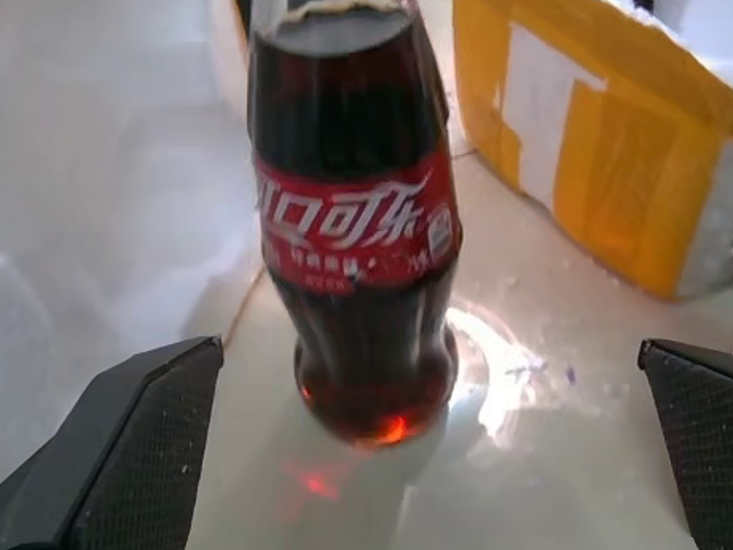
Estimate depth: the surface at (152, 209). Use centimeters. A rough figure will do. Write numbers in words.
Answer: twenty-two centimetres
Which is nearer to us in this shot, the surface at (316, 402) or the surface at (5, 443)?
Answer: the surface at (5, 443)
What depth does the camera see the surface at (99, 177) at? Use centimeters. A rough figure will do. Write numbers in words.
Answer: nineteen centimetres
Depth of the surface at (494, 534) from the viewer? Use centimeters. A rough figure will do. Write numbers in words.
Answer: nineteen centimetres
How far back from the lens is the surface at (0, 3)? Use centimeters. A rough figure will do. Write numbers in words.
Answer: fifteen centimetres
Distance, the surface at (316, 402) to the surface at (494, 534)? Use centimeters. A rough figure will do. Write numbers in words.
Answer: seven centimetres
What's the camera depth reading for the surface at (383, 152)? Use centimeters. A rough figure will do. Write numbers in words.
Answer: fourteen centimetres
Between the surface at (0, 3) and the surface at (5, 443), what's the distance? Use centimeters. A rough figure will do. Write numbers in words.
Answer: eleven centimetres
